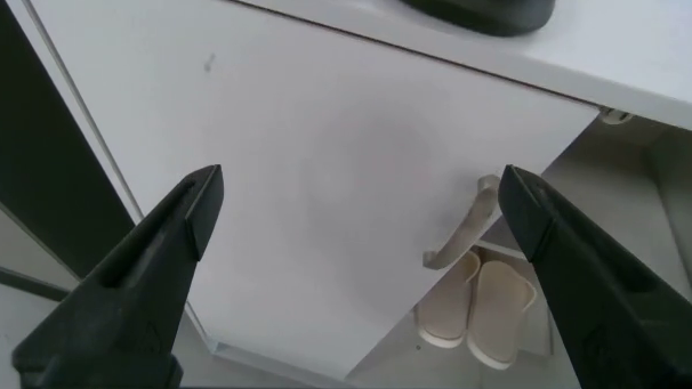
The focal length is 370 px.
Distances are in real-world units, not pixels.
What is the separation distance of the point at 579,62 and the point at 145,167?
0.297 meters

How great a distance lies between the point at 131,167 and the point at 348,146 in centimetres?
19.3

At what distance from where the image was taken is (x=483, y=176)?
22.1 centimetres

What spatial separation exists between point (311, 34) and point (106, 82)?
0.476 feet

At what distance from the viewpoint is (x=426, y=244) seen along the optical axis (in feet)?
0.960

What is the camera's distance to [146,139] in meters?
0.267

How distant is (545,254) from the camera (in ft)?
0.340

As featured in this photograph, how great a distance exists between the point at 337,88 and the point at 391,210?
10.4cm

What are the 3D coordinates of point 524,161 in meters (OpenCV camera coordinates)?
(0.098, -0.018, 0.206)

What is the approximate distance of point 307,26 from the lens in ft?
0.564

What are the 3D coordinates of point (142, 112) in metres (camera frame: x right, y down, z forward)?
(-0.135, -0.055, 0.244)

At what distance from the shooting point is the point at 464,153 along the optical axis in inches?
8.28

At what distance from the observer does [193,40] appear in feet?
0.627

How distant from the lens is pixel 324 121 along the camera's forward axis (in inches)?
8.38

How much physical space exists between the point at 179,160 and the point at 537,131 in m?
0.238

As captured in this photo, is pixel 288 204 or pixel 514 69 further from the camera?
pixel 288 204

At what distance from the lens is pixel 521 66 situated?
16.4 centimetres

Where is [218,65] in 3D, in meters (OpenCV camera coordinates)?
(-0.069, -0.070, 0.200)

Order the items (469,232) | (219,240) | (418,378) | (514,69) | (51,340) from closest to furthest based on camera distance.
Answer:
1. (51,340)
2. (514,69)
3. (469,232)
4. (219,240)
5. (418,378)

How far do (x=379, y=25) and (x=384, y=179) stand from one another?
102mm

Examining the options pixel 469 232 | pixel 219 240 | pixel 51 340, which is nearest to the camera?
pixel 51 340

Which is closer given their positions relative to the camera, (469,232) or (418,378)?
(469,232)

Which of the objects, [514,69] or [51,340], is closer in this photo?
[51,340]
